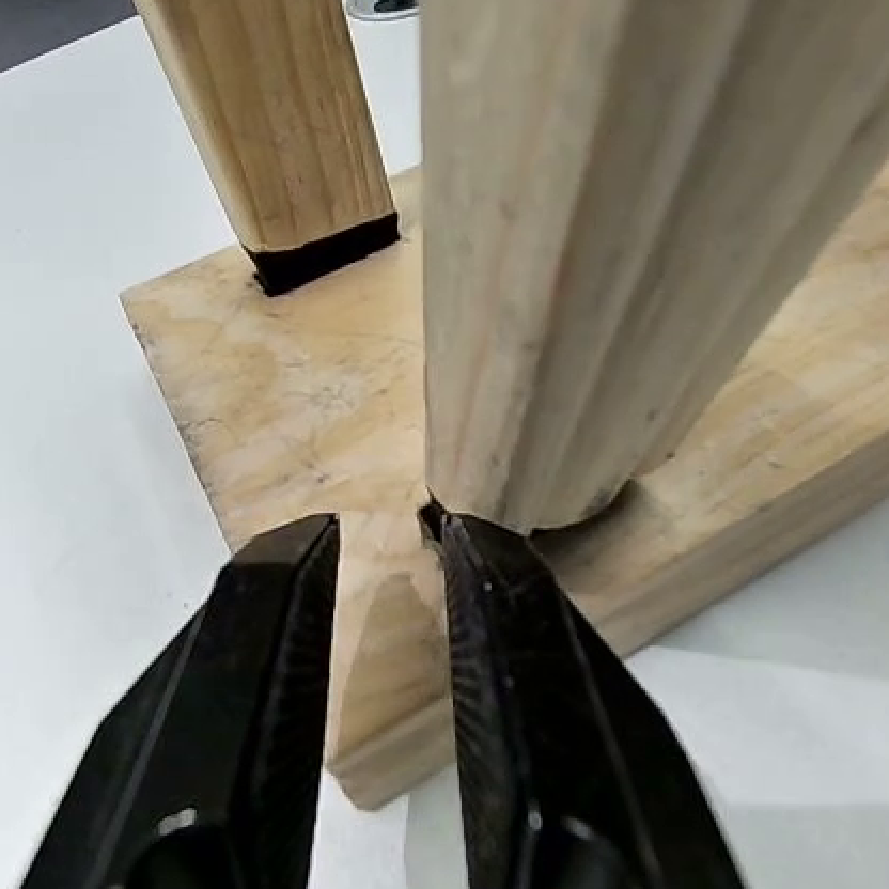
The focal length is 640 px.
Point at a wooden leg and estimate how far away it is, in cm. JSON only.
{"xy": [246, 28], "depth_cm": 14.8}
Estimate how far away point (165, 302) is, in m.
0.183
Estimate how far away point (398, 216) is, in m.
0.194
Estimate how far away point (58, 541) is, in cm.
17.4
